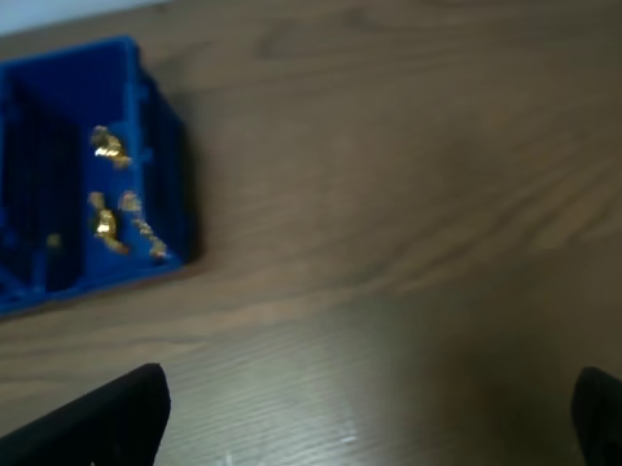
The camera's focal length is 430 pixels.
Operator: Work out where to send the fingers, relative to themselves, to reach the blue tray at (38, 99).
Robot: 26.5 centimetres to the left, 1.4 centimetres up, 25.9 centimetres forward
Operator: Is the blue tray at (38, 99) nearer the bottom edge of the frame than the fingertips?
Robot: no
